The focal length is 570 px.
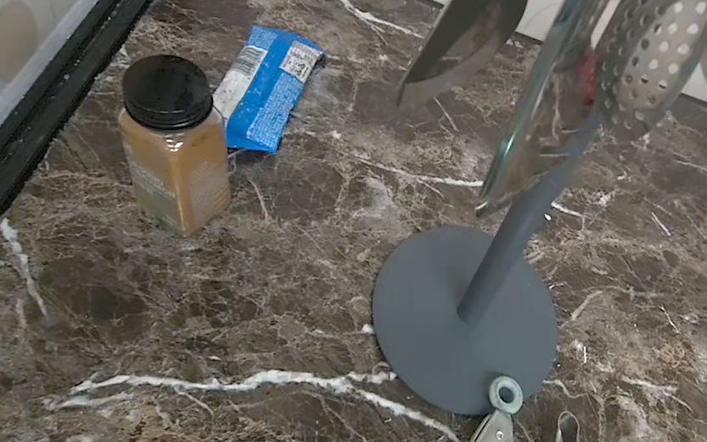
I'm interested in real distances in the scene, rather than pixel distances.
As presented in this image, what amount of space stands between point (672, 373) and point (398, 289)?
22.4 centimetres

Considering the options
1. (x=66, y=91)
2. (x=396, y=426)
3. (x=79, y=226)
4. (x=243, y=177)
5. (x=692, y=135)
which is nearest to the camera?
(x=396, y=426)

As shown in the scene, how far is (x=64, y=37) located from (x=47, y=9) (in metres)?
0.024

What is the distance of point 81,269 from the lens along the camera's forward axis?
394mm

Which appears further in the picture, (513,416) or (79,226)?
(79,226)

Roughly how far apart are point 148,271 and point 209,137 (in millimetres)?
94

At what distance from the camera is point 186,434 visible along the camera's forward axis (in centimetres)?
34.7

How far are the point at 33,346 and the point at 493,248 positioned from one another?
0.859 ft

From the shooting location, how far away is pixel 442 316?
39.8 cm

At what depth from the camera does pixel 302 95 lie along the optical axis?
0.499 meters

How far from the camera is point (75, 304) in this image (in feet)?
1.249

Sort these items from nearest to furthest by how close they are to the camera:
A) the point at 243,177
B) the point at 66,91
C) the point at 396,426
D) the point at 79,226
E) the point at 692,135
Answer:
the point at 396,426
the point at 79,226
the point at 243,177
the point at 66,91
the point at 692,135

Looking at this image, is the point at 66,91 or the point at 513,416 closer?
the point at 513,416

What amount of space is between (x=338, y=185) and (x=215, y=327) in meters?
0.134

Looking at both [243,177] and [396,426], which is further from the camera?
[243,177]

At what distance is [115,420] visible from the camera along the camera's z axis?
0.348 metres

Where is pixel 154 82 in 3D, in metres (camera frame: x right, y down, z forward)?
(-0.101, -0.070, 0.342)

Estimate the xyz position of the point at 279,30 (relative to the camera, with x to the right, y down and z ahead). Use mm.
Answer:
(-57, -155, 525)

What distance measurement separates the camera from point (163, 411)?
0.352 metres

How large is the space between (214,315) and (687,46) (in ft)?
1.038

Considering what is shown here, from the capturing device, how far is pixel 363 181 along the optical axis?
45.9 centimetres

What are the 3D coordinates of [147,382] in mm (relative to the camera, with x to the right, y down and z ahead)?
(-111, 86, 360)

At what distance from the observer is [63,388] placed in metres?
0.355
